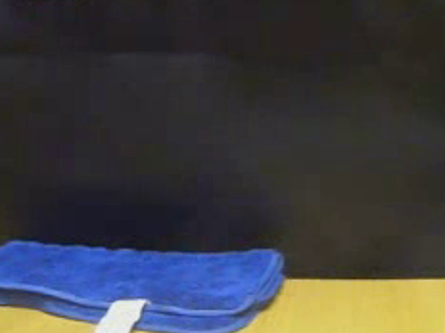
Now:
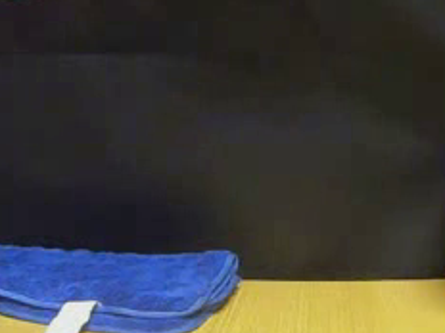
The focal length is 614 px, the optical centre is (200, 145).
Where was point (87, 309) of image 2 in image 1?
[137, 307]
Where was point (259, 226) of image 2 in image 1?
[306, 225]
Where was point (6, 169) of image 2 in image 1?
[52, 167]
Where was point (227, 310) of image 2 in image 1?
[274, 309]
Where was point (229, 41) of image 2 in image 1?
[277, 40]
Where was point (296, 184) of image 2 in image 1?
[342, 183]
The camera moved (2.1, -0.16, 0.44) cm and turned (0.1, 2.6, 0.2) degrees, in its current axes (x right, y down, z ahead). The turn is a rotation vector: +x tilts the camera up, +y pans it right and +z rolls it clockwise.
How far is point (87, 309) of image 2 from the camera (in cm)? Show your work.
In image 1: (137, 307)
Lens distortion: too large to triangulate
Estimated depth ≈ 54.1 cm
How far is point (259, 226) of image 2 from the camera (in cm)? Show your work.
In image 1: (306, 225)
Lens distortion: too large to triangulate
Estimated depth ≈ 65.8 cm
